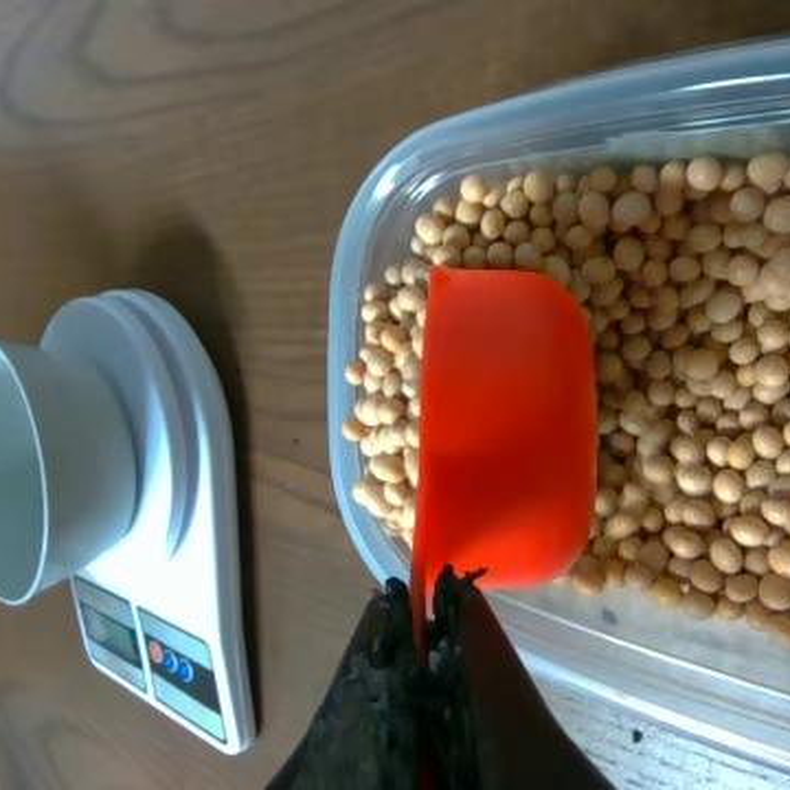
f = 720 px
From the viewpoint of this photo, the scoop is 0.116m away.
The actual length of the scoop is close to 0.057m.
